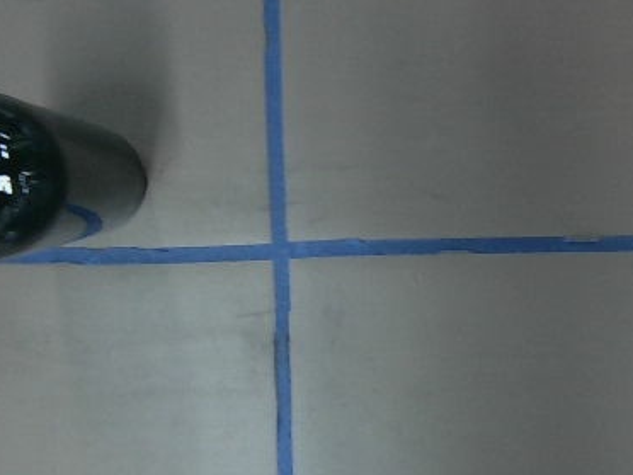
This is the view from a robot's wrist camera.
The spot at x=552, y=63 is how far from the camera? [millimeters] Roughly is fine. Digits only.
473
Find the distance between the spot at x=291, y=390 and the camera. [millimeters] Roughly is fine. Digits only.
490
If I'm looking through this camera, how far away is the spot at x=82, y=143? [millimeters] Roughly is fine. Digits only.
382
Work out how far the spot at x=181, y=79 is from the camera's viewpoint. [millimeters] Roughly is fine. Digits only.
481
